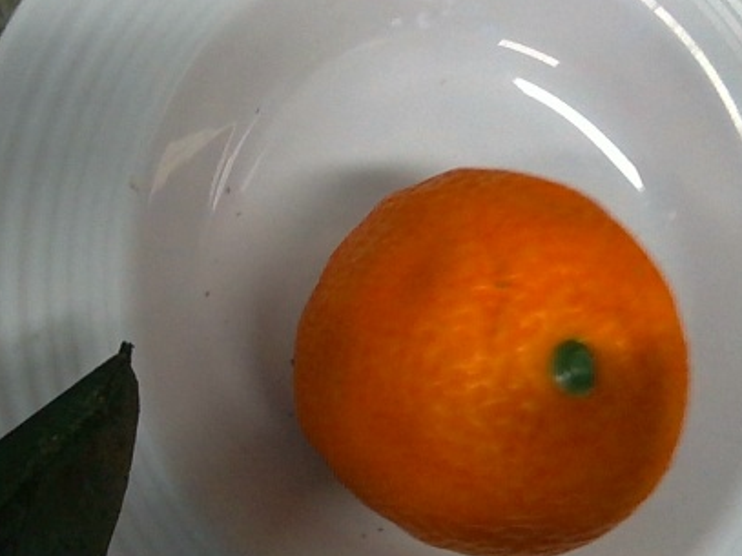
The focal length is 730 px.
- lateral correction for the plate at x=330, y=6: Left.
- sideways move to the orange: Right 8 mm.
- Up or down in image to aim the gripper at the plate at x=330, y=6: Up.
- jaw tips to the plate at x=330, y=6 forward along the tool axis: 90 mm.
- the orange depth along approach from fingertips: 8 mm.
